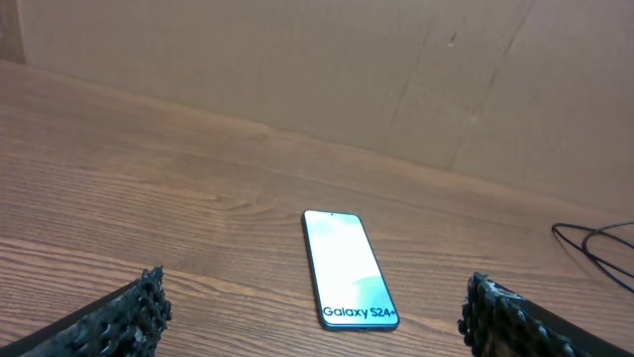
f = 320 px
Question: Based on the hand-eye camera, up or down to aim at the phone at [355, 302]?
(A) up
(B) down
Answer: (B)

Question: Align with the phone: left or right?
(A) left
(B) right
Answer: (B)

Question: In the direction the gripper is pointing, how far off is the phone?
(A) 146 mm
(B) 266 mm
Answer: (A)

